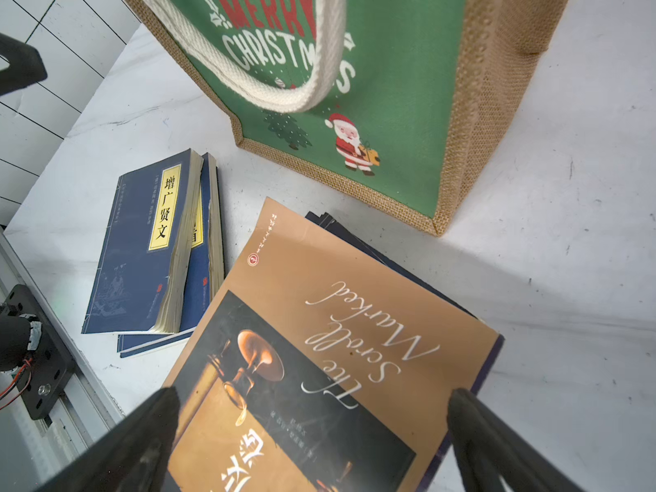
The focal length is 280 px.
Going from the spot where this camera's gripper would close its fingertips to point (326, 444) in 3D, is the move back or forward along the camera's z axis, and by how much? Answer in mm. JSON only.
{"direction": "forward", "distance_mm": 44}

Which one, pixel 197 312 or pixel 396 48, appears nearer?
pixel 396 48

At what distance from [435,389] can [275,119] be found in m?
0.24

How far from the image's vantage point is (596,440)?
0.556ft

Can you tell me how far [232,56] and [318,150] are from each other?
0.323 feet

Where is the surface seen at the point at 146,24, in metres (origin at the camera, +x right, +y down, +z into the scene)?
(-0.140, -0.159, 0.203)

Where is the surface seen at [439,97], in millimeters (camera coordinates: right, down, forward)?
(53, -67, 136)

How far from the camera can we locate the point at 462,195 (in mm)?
223

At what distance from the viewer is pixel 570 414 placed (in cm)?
17.6

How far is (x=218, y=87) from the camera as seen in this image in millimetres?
253

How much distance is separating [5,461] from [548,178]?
61.9 cm

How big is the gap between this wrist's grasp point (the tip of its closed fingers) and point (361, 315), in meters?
0.06

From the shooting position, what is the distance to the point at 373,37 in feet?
0.43

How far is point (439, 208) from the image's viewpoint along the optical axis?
0.714 ft

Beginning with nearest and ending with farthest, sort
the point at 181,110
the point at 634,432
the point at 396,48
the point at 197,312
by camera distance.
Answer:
the point at 396,48
the point at 634,432
the point at 197,312
the point at 181,110

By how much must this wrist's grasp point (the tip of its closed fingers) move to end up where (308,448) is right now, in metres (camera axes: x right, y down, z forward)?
(-0.005, 0.046, 0.046)

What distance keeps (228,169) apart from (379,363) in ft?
0.90

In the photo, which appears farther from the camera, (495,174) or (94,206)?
(94,206)

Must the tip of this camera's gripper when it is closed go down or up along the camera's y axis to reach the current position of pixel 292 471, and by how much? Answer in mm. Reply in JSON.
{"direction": "down", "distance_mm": 57}

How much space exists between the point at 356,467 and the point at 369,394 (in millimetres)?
31

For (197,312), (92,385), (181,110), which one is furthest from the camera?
(181,110)

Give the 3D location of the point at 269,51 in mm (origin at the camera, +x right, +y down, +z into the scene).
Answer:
(-40, -122, 182)

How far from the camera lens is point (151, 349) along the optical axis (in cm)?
27.2

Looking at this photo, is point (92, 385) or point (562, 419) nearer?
point (562, 419)

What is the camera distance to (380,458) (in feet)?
0.43

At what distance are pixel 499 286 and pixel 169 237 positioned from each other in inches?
11.61

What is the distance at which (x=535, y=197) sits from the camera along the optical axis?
0.22 meters
